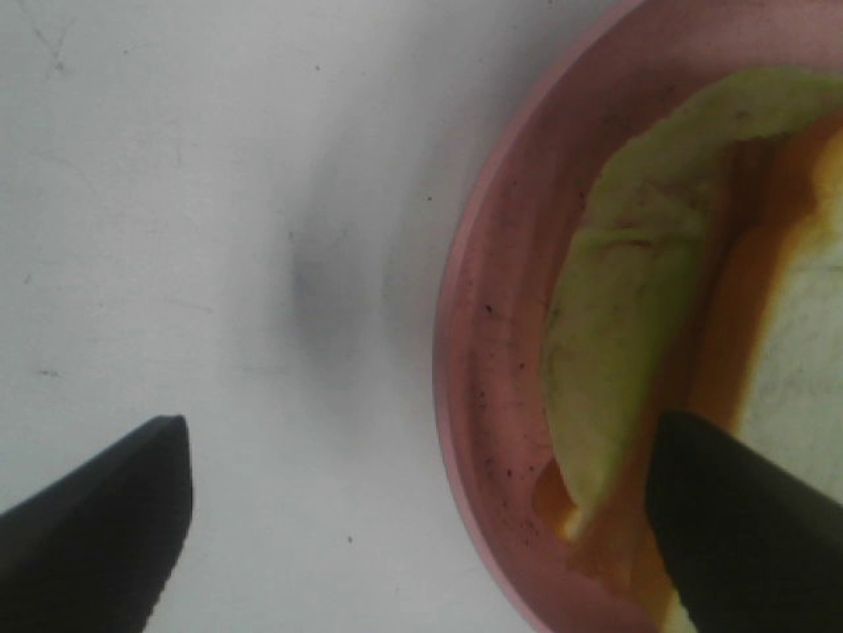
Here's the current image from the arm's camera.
the pink plate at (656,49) left-right relation to gripper: right
gripper-frame up/down to the pink plate (mm; count down as positive): -69
the pink plate approach depth from fingertips (mm): 75
